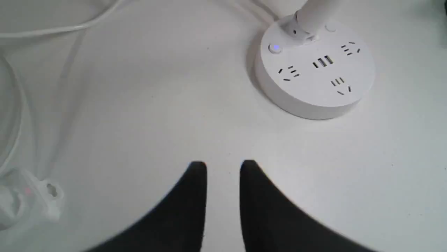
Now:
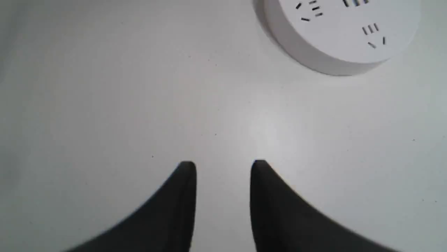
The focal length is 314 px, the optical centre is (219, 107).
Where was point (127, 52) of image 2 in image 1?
[156, 117]
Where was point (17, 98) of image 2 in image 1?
[77, 157]
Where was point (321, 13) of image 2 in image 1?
[298, 74]
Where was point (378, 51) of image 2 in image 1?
[346, 97]
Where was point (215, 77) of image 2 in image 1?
[224, 129]
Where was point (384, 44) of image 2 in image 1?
[350, 91]
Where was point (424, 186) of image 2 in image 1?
[408, 202]
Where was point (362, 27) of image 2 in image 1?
[331, 81]
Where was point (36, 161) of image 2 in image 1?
[93, 204]
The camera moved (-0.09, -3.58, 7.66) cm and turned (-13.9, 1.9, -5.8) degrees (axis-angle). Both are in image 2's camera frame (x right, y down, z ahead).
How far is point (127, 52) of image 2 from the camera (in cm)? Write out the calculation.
Match in image 1: (156, 117)
Lens distortion: small
With the camera's turn undone = (156, 117) rotated by (13.9, -1.9, 5.8) degrees = (147, 32)
Disparity in x = 147 − 127 = 20 px
Pixels from centre = 147 − 219 = -72 px
Depth = (focal length × move right − pixels from centre × move ahead) ÷ disparity = (314 × (-0.09) − (-72) × 7.66) ÷ 20 = (-28.26 − (-551.52)) ÷ 20 = 523.26 ÷ 20 = 26.2 cm
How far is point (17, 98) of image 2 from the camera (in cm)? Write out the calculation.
Match in image 1: (77, 157)
Lens distortion: small
With the camera's turn undone = (77, 157) rotated by (13.9, -1.9, 5.8) degrees = (64, 65)
Disparity in x = 64 − 17 = 47 px
Pixels from centre = 64 − 219 = -155 px
Depth = (focal length × move right − pixels from centre × move ahead) ÷ disparity = (314 × (-0.09) − (-155) × 7.66) ÷ 47 = (-28.26 − (-1187.3)) ÷ 47 = 1159.04 ÷ 47 = 24.7 cm
